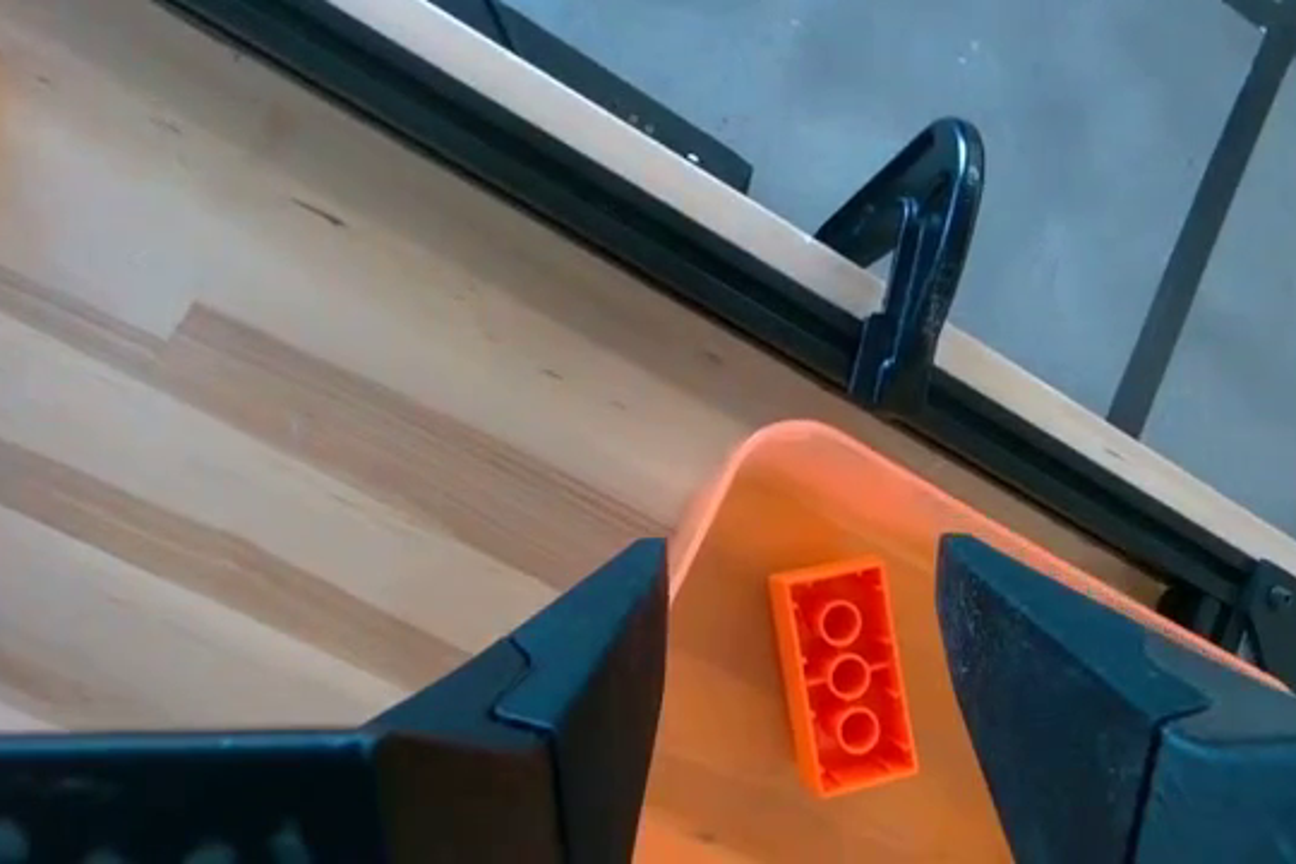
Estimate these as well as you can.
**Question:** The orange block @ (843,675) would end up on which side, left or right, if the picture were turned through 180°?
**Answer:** left

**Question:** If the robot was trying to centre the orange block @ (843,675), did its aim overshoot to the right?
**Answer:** no

